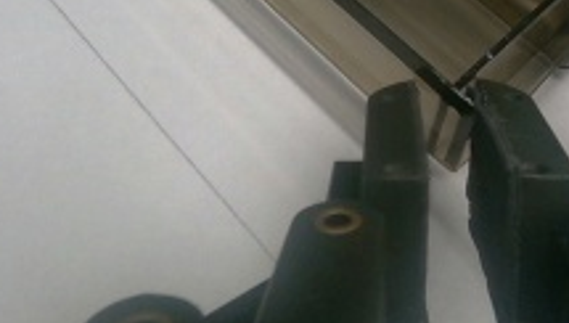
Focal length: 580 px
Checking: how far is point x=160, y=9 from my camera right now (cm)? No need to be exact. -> 15 cm
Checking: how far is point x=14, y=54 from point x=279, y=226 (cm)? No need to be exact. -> 8 cm
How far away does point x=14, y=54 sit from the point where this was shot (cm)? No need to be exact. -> 15 cm
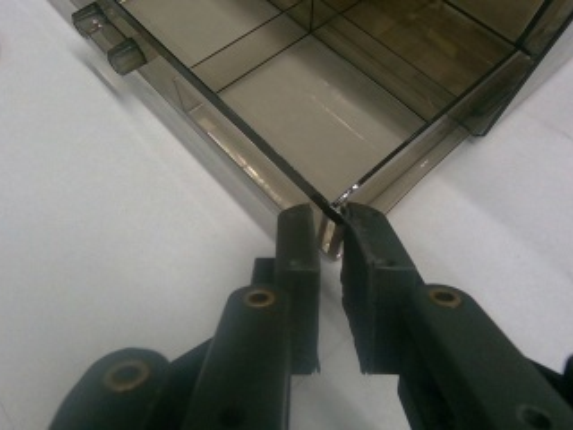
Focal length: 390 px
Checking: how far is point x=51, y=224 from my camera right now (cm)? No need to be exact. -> 13 cm
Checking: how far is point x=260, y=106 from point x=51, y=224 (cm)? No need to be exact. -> 8 cm
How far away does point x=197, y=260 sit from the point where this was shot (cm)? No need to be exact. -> 12 cm
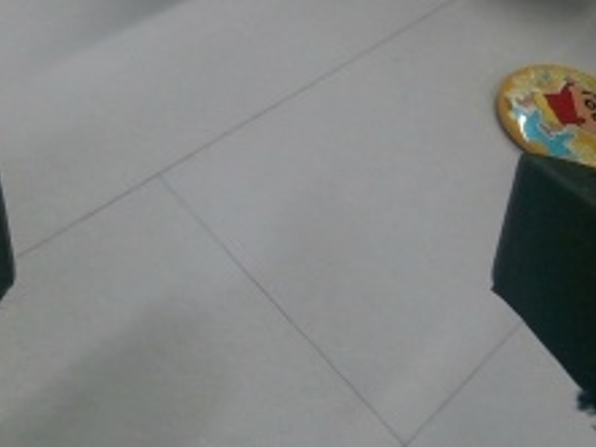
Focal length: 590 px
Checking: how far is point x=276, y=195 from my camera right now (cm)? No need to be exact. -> 17 cm
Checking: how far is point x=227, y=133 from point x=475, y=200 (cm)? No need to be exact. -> 8 cm
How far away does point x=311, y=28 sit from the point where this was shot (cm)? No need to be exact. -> 21 cm
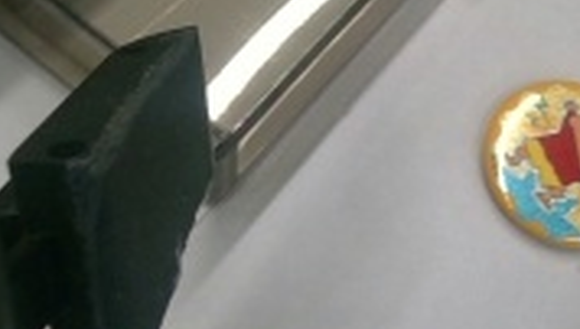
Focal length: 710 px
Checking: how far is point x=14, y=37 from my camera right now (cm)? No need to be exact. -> 18 cm
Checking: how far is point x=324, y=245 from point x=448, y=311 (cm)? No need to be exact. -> 3 cm
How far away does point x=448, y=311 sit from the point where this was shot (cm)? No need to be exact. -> 16 cm
